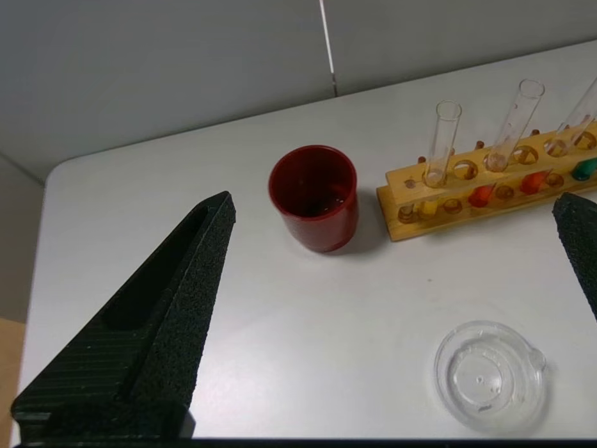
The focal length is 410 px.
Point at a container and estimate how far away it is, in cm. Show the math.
Position in the image: (489, 375)
Edge pixels: (435, 378), (546, 378)
Size in the image = 546 − 435 = 111 px
Real size ≈ 10.1 cm
Depth = focal length × real size / size in the image = 410 × 10.1 / 111 = 37.3 cm
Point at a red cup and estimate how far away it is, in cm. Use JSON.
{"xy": [313, 189], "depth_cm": 44.4}
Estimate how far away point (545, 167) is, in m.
0.373
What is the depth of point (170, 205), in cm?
48.1
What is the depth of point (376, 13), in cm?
45.3
